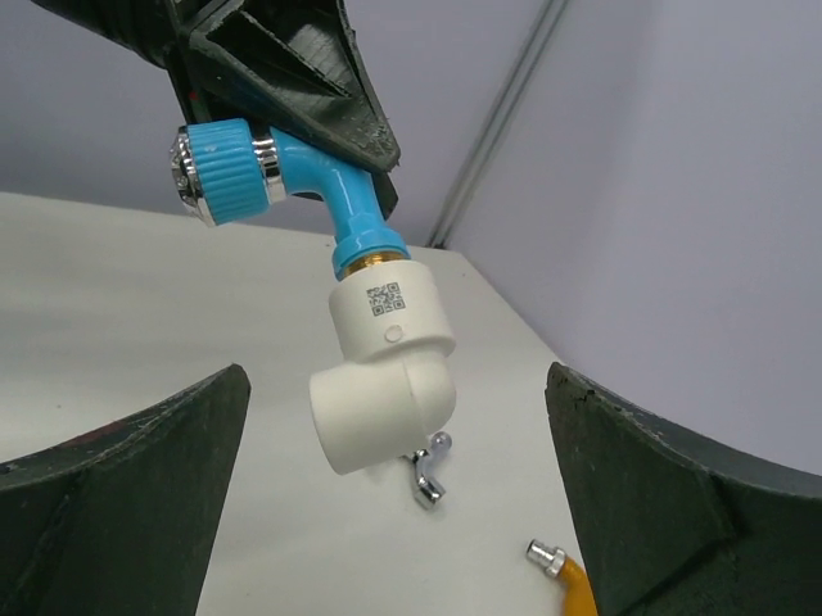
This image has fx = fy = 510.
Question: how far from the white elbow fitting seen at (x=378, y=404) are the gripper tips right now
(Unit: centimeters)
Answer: ~0.9 centimeters.

